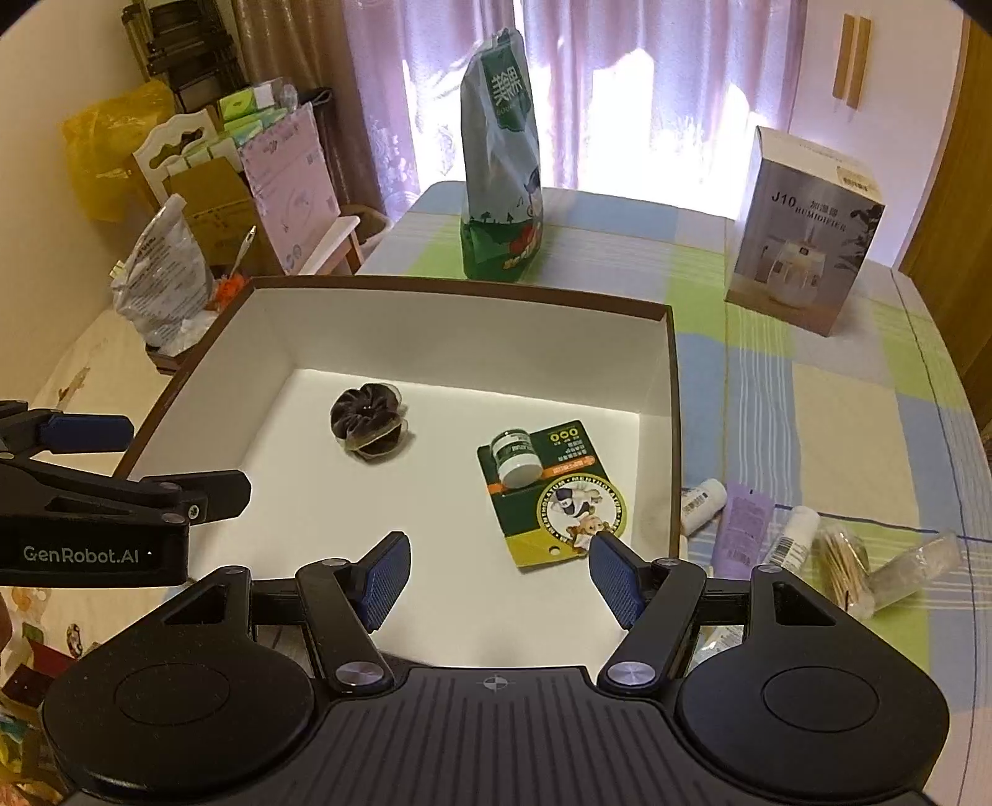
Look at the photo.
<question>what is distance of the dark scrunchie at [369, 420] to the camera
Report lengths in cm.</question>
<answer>~35.0 centimeters</answer>
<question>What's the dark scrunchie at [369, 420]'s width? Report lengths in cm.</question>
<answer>~6.0 centimeters</answer>
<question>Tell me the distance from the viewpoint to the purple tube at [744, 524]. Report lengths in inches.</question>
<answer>~11.8 inches</answer>
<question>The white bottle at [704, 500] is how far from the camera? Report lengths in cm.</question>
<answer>~30.6 centimeters</answer>
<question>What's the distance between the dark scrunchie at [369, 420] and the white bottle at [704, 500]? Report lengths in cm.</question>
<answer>~25.7 centimeters</answer>
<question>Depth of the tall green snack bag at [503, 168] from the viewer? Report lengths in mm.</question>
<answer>~380 millimeters</answer>
